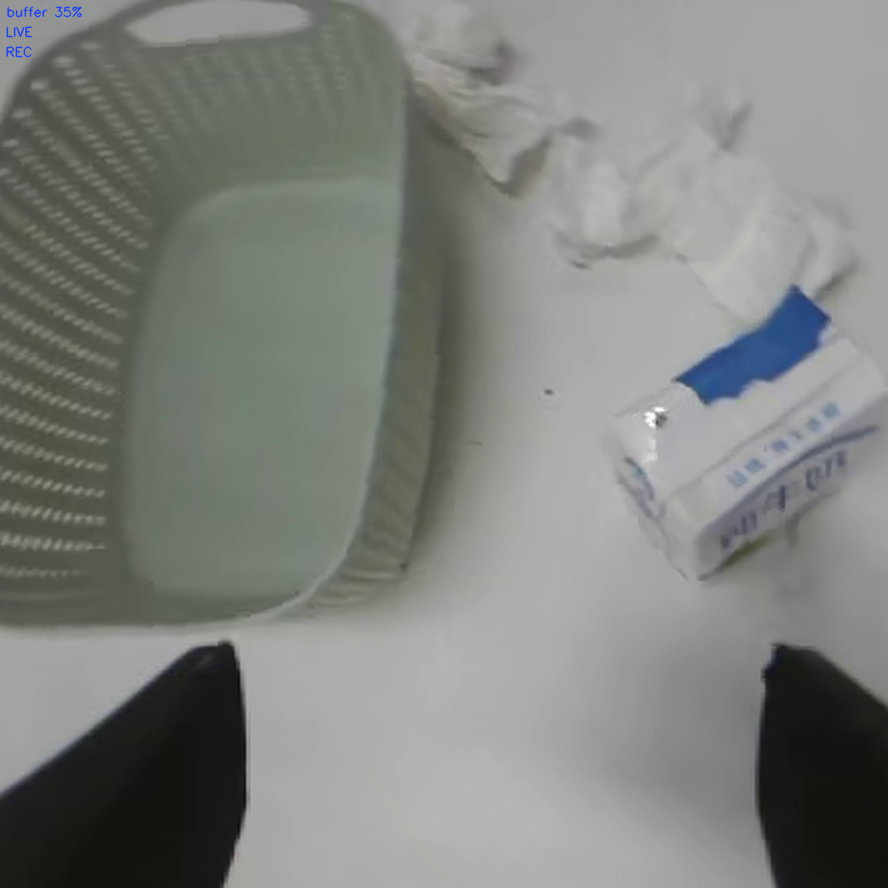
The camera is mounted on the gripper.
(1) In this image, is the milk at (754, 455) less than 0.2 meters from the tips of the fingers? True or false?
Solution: True
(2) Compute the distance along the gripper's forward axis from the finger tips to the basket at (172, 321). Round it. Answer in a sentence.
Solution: The approach-axis offset between the TCP and the basket at (172, 321) is 0.31 meters.
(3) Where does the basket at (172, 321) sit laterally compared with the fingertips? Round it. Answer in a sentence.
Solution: The left-right offset of the basket at (172, 321) with respect to the end effector is 0.13 meters to the left.
